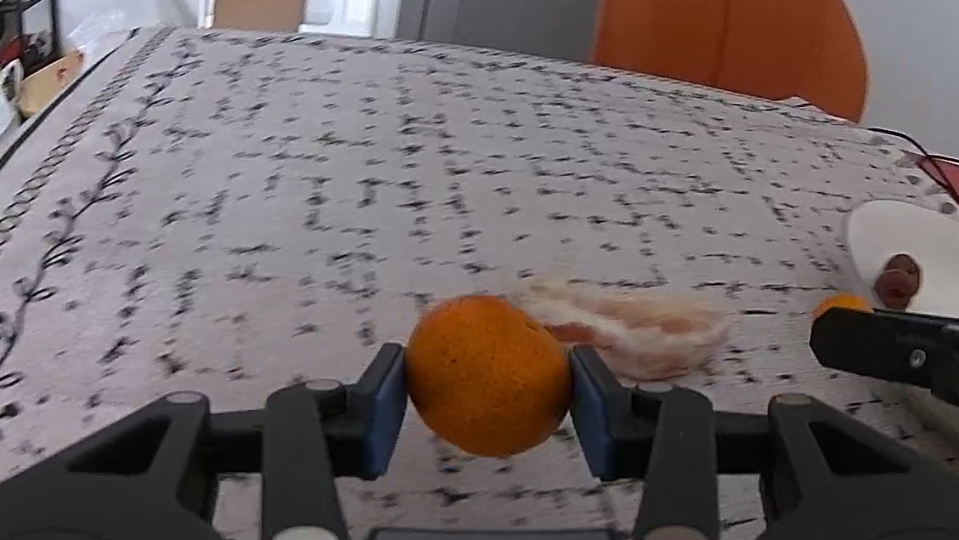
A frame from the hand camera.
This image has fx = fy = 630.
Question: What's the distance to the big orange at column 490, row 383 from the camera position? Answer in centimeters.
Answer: Around 12.5cm.

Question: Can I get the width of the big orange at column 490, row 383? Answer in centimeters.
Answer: Around 3.8cm.

